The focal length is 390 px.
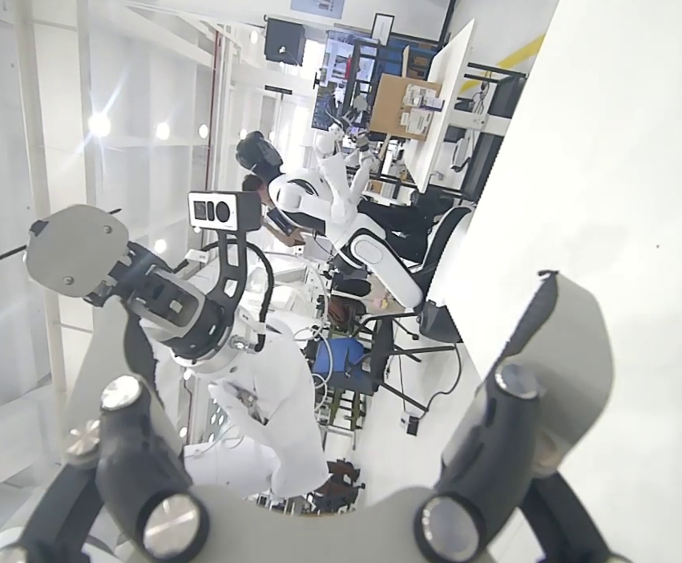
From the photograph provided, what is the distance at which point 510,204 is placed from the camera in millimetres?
449

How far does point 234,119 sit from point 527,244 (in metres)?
6.233

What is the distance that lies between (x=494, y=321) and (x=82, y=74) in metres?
4.086

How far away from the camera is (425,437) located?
2796 millimetres

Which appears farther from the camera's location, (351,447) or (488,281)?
(351,447)

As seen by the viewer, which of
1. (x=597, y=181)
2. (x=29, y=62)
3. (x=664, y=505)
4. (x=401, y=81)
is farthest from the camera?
(x=29, y=62)

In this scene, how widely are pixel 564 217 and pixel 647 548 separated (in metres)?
0.245

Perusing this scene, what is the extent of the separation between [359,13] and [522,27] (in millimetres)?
3106

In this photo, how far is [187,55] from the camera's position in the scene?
4529 mm

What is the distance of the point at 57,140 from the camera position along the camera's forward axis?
10.608ft

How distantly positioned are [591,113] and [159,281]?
39.2cm

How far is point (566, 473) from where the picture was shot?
10.12 inches

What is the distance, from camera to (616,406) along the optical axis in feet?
0.764

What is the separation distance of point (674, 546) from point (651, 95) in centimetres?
27.9

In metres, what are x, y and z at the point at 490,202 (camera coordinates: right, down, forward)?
(0.208, -0.109, 0.512)

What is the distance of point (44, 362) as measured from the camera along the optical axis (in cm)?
401.6

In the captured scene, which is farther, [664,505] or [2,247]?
[2,247]

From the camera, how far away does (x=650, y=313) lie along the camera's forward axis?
0.741ft

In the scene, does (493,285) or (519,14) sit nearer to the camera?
(493,285)

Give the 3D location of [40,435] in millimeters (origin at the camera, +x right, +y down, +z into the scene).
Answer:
(-3547, 1831, 4022)

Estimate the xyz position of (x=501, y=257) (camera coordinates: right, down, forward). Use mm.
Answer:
(193, -28, 441)

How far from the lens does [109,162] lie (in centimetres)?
394.8

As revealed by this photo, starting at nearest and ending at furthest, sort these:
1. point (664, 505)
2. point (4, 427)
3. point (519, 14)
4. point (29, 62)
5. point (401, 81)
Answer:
point (664, 505) < point (401, 81) < point (519, 14) < point (29, 62) < point (4, 427)
